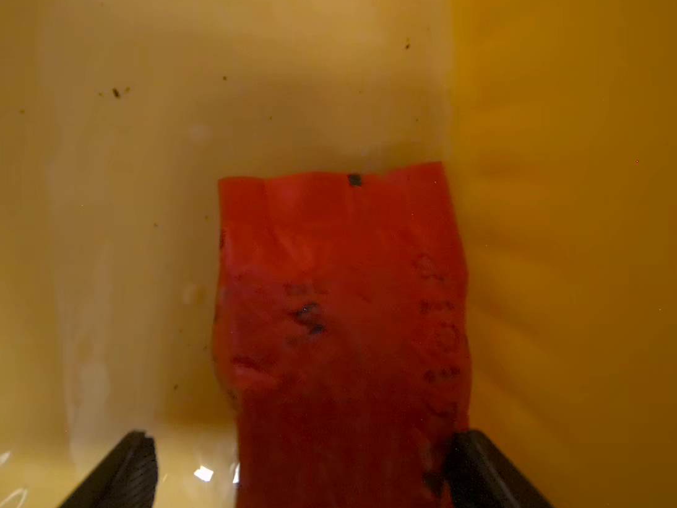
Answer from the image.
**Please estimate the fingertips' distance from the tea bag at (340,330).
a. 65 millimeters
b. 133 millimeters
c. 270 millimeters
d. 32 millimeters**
d

